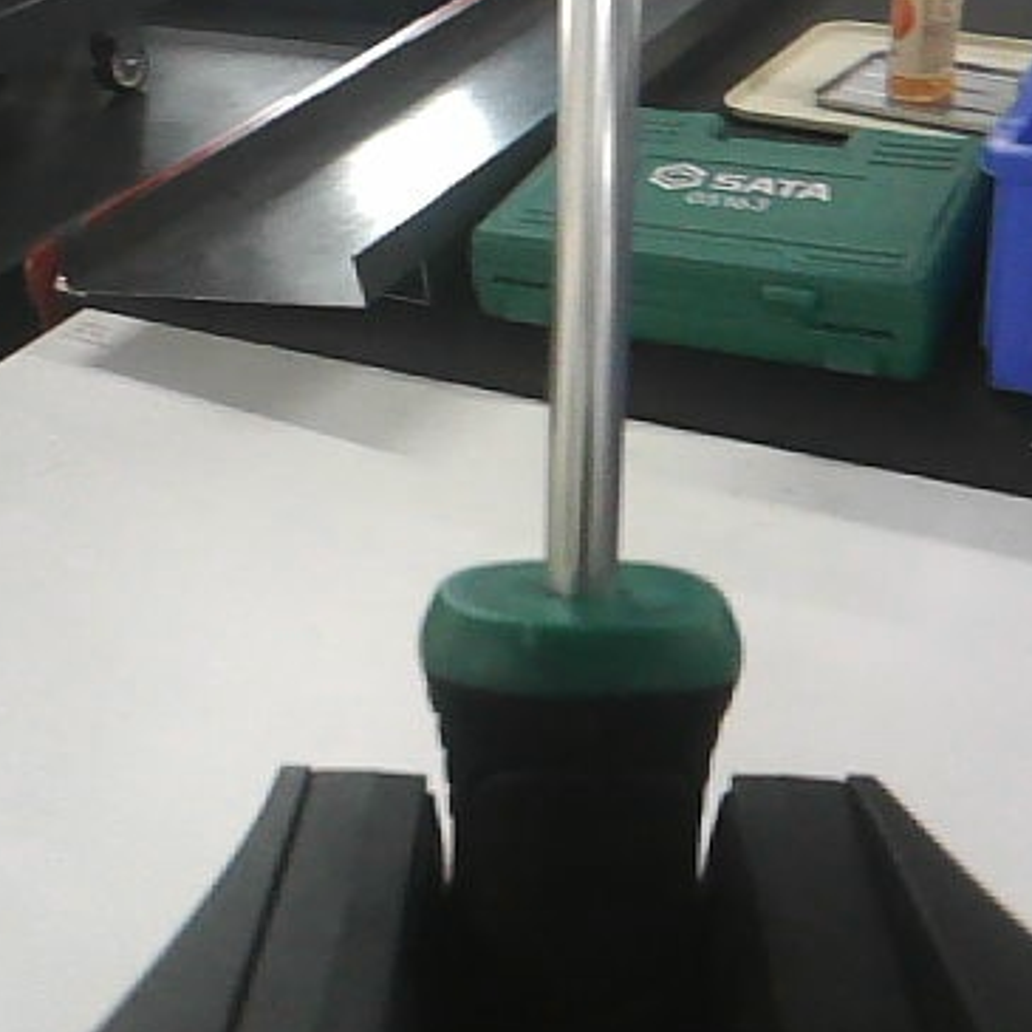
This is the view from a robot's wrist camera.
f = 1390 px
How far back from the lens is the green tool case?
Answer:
92.4 cm
